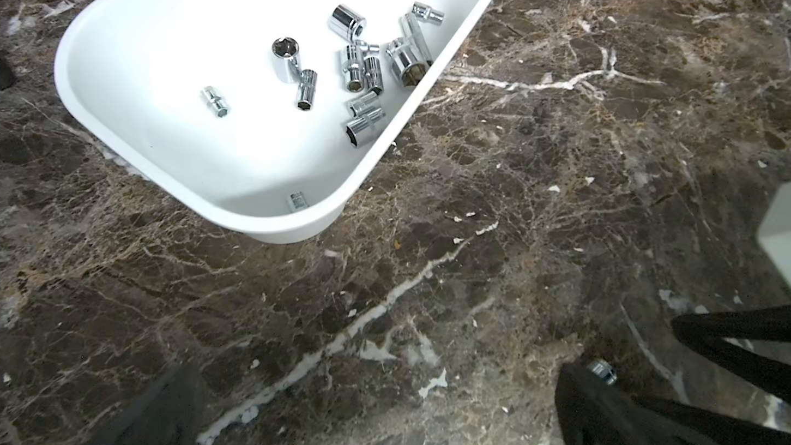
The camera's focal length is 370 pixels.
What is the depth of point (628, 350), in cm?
21.4
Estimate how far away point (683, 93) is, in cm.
30.3
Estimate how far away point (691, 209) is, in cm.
25.8
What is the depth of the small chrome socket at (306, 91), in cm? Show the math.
Actual size: about 2.7 cm
Opposite edges: (304, 110), (309, 69)
Size in the image = sqrt((309 - 304)^2 + (110 - 69)^2) = 41 px
Distance from the camera = focal length * actual size / size in the image = 370 * 2.7 / 41 = 24.4 cm
